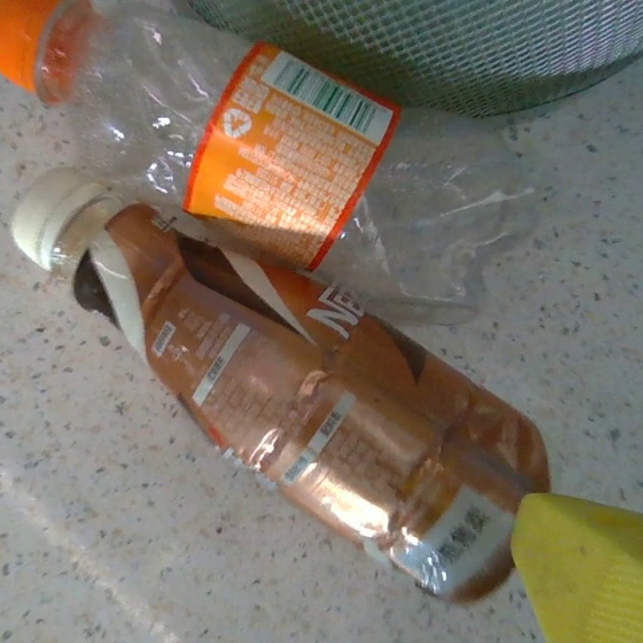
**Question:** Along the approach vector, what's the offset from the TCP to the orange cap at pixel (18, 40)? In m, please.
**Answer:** Roughly 0.092m ahead of the tips.

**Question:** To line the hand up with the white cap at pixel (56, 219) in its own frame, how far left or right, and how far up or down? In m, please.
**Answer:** It's 0.056m to the left and 0.033m up in the gripper's frame.

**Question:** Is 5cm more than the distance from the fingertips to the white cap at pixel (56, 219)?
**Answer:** Nope

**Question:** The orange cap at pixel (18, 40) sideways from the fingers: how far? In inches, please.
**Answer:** Something like 2.5in to the left.

